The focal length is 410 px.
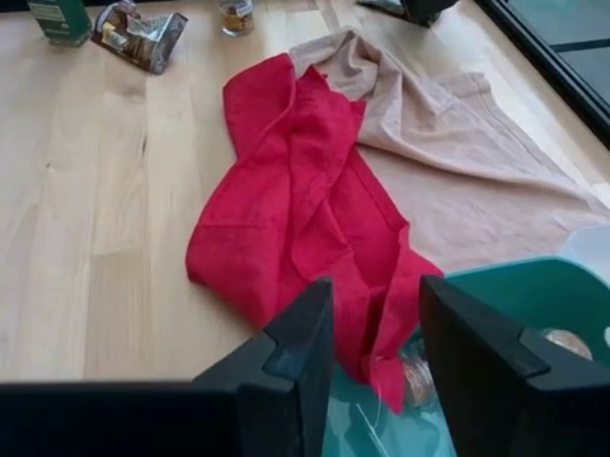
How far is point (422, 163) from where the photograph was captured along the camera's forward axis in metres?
0.41

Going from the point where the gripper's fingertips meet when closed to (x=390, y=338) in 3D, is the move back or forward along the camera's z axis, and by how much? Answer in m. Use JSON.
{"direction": "forward", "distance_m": 0.138}

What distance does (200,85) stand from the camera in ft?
1.59

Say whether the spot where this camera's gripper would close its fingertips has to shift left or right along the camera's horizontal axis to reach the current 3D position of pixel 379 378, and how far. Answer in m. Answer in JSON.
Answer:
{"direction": "right", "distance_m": 0.026}

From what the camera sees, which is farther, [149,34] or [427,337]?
[149,34]

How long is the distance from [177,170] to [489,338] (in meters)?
0.38

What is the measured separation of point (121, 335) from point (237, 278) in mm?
99

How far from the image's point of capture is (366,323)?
0.785ft

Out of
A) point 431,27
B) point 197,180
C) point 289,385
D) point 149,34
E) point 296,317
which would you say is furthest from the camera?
point 431,27

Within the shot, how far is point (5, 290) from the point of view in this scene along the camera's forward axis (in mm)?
335

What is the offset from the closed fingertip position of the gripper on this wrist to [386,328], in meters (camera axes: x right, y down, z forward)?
(0.030, 0.039, 0.129)

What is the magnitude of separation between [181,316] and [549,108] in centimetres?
45.9

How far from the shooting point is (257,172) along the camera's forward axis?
1.245 feet

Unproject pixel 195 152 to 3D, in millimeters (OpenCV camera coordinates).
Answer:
(-109, -76, 422)

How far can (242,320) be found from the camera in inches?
12.58

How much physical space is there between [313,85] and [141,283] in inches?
10.21

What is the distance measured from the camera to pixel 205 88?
48.2cm

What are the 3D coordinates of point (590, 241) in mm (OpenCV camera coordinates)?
(219, 10, 301)

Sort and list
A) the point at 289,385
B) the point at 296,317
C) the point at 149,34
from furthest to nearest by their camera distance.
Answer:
the point at 149,34
the point at 296,317
the point at 289,385

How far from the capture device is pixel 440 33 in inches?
21.96

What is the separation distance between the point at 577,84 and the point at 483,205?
24.1 cm

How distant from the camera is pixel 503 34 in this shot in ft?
1.83

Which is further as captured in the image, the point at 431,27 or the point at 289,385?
the point at 431,27

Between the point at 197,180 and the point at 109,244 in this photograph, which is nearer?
the point at 109,244

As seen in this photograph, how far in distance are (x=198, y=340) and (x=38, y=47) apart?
0.45m

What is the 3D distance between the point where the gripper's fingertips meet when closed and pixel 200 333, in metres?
0.23

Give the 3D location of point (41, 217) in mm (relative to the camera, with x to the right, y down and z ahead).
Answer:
(-230, -9, 375)
